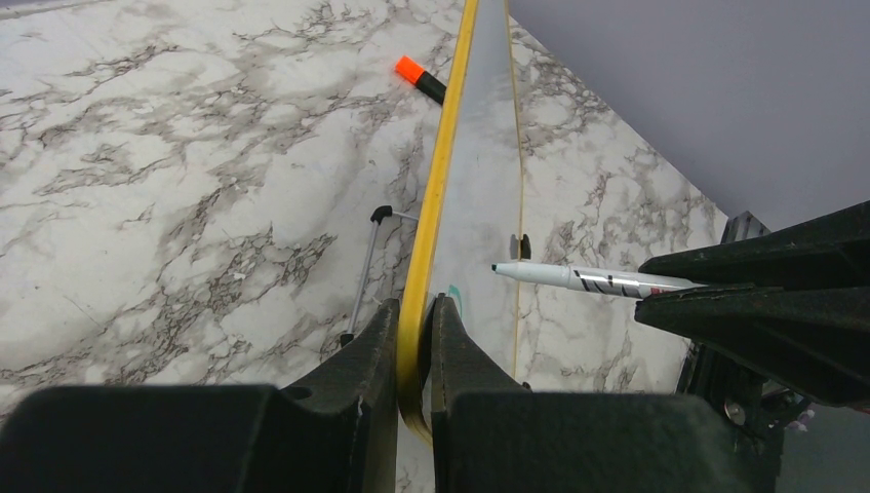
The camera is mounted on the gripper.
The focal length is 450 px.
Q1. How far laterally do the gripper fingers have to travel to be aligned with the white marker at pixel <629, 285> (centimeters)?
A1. right 8.2 centimeters

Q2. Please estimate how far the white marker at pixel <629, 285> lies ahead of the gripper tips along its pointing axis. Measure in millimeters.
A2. 19 millimeters

